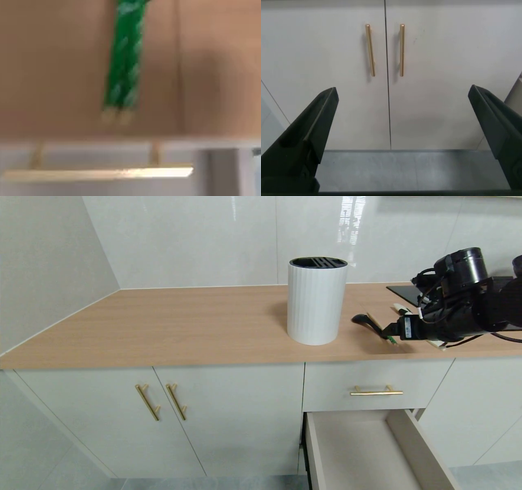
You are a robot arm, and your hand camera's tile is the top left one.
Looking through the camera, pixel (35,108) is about 18 centimeters away.
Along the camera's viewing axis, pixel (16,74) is 19 centimeters out.
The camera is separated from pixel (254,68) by 20 centimeters.
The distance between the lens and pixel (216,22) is 20 centimeters.
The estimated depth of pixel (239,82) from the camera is 19 centimeters.
